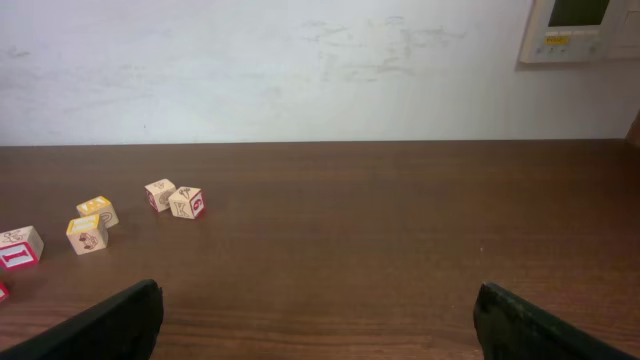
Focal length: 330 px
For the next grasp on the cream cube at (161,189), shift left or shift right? left
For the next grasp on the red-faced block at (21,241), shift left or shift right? left
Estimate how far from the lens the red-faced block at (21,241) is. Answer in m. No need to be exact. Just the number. 0.34
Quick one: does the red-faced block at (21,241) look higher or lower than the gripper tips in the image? higher
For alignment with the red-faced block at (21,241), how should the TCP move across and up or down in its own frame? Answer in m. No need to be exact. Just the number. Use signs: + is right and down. [-0.32, 0.13]
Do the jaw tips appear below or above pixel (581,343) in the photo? above
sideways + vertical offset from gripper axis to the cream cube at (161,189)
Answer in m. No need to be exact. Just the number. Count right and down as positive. [-0.21, 0.12]
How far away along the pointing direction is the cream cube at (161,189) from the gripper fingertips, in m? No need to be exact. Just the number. 0.31
